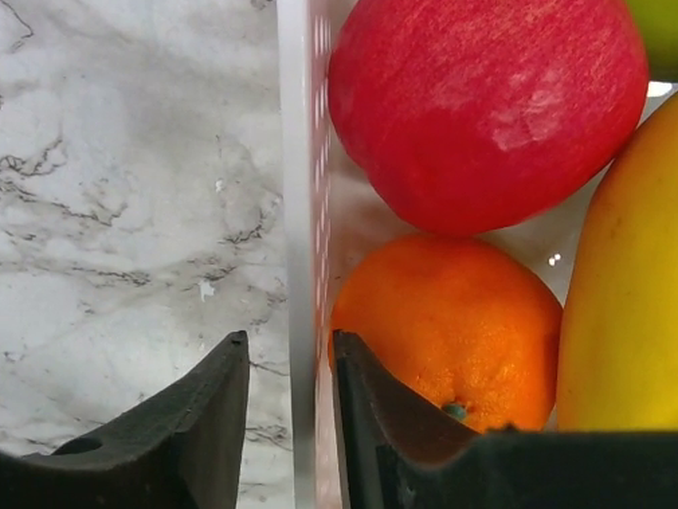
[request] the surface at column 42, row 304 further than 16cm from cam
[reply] Yes.
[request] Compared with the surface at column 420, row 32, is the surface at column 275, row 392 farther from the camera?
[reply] Yes.
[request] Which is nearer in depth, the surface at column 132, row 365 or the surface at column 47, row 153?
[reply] surface at column 47, row 153
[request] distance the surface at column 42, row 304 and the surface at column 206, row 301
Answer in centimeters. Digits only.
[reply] 7.0
